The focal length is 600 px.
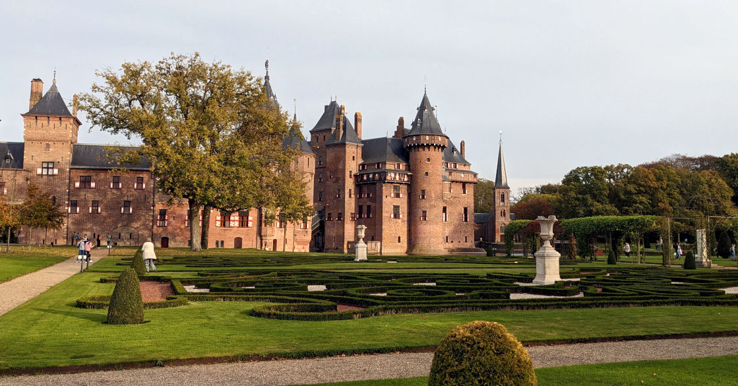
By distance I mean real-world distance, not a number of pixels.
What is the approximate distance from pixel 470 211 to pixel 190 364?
68440 millimetres

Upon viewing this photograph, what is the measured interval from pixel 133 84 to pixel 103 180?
2110 cm

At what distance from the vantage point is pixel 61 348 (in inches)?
350

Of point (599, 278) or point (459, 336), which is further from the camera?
point (599, 278)

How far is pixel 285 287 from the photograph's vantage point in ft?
57.4

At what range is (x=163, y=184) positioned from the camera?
1496 inches

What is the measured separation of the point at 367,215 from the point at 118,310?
56964 millimetres

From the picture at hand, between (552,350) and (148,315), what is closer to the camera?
(552,350)

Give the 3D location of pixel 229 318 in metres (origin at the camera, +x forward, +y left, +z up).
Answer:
(11.95, 2.80, -2.52)

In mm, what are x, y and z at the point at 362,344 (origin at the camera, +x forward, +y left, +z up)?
(9238, 103, -2346)

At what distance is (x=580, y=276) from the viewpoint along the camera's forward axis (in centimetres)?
2352

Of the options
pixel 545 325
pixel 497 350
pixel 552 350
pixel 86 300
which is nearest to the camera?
pixel 497 350

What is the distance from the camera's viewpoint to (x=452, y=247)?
7200 cm

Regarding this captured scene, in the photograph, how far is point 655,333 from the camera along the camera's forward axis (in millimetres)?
10400

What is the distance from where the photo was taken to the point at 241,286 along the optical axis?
18.9m

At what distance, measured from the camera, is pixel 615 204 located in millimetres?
67162

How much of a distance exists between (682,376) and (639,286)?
11876 mm

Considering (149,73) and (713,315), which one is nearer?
(713,315)

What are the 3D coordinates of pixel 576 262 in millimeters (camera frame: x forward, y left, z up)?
(37981, -13197, -4402)

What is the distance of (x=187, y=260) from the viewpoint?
3024cm

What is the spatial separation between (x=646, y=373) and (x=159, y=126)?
3513 cm

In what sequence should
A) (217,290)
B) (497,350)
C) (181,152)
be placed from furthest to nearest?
1. (181,152)
2. (217,290)
3. (497,350)

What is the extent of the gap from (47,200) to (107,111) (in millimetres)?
9270
